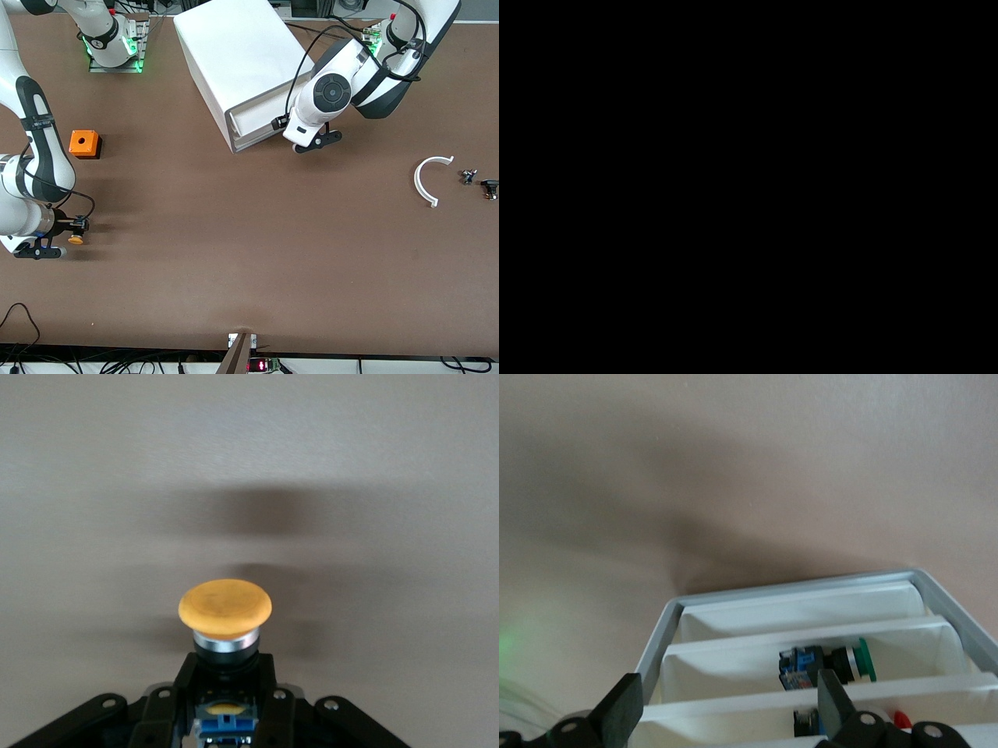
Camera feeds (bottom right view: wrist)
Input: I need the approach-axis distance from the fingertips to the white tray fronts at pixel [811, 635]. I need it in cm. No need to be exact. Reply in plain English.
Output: To be level with the white tray fronts at pixel [811, 635], the gripper must still advance 10cm.
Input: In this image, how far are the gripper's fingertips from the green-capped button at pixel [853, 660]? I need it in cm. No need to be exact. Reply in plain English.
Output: Straight-line range from the fingertips to the green-capped button at pixel [853, 660]: 13cm.
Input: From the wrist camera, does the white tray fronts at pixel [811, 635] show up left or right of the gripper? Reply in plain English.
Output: To line up with the white tray fronts at pixel [811, 635], the gripper must shift right.
